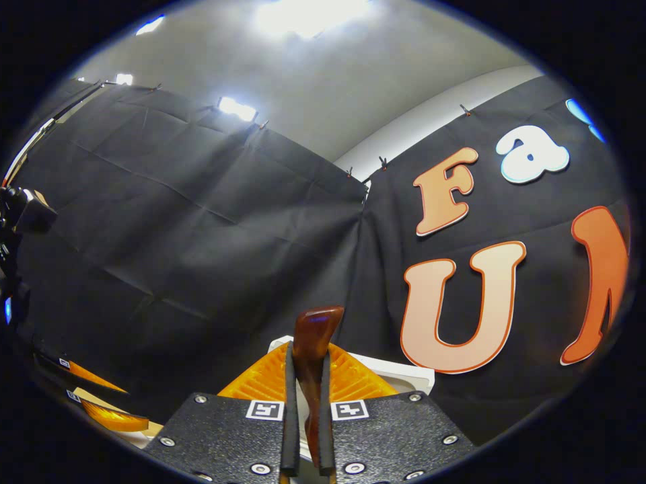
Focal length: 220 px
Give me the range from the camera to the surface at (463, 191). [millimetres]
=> 448
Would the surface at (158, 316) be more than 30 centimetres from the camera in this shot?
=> yes
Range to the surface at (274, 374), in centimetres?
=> 8.6
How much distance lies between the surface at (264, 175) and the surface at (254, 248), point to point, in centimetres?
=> 34.8
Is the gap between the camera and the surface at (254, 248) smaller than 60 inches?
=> yes
